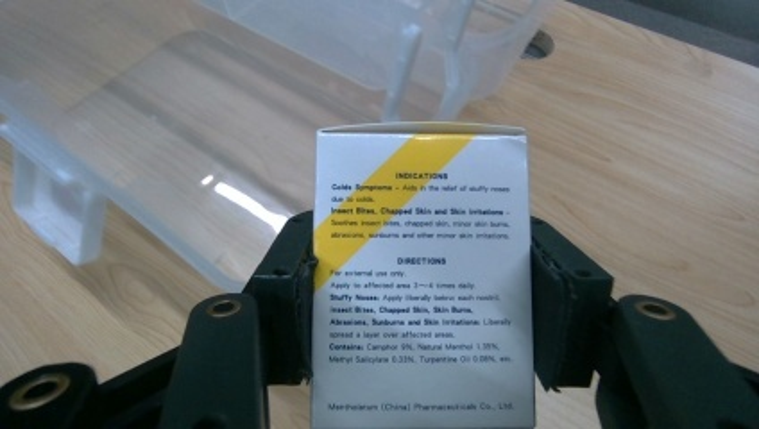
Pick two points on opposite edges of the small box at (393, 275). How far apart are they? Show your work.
Actual size ≈ 4.5 cm
Edge pixels: (316, 276), (529, 274)
Apparent size = √((529 − 316)² + (276 − 274)²) = 213 px
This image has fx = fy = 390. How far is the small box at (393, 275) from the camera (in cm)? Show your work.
Distance from the camera = focal length × actual size ÷ apparent size = 390 × 4.5 ÷ 213 = 8.2 cm
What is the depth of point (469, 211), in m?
0.084
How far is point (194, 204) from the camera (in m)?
0.291
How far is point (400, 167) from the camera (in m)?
0.086
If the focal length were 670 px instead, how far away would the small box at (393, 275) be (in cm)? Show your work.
Distance from the camera = focal length × actual size ÷ apparent size = 670 × 4.5 ÷ 213 = 14.2 cm
